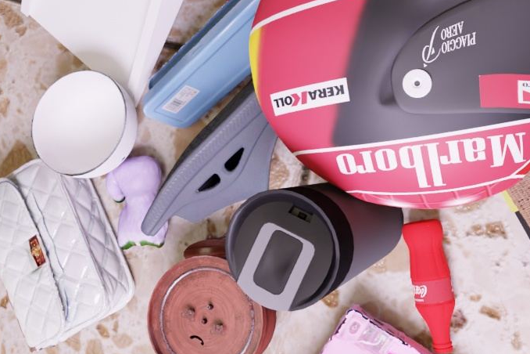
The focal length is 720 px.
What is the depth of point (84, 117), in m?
0.736
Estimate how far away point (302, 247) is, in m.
0.544
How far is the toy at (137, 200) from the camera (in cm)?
77.2
